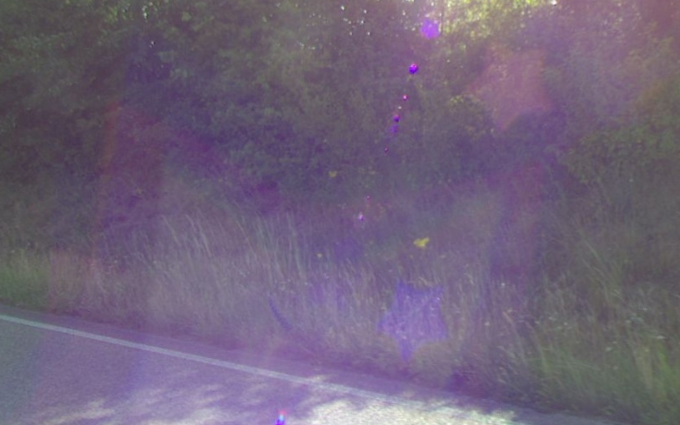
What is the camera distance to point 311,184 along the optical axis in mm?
13381

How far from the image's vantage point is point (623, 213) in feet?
28.1

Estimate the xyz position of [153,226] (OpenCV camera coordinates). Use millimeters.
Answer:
(-3152, 215, 14828)

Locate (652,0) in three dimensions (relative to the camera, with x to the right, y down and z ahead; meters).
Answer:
(3.69, -2.43, 9.99)

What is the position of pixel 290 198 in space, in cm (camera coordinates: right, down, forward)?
(-75, -21, 1327)

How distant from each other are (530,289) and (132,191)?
934cm

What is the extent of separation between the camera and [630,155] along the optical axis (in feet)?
32.5

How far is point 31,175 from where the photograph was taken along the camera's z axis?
19.3 metres

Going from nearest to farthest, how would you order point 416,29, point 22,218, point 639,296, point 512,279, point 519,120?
point 639,296
point 512,279
point 519,120
point 416,29
point 22,218

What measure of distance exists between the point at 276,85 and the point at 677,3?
6238mm

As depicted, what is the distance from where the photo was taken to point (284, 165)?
44.5 ft

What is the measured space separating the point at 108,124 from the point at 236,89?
11.5 feet

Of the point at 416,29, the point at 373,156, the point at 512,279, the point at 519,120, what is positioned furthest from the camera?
the point at 416,29

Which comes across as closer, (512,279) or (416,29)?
(512,279)

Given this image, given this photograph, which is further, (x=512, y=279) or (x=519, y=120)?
(x=519, y=120)

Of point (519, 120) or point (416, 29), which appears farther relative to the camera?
point (416, 29)

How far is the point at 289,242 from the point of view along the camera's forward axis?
12336 mm

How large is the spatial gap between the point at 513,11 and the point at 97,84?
9529 millimetres

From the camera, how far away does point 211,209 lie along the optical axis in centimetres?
1424

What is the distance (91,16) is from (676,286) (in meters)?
11.1

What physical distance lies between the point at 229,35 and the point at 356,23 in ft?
7.32

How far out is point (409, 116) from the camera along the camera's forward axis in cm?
1356

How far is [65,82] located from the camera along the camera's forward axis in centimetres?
1831
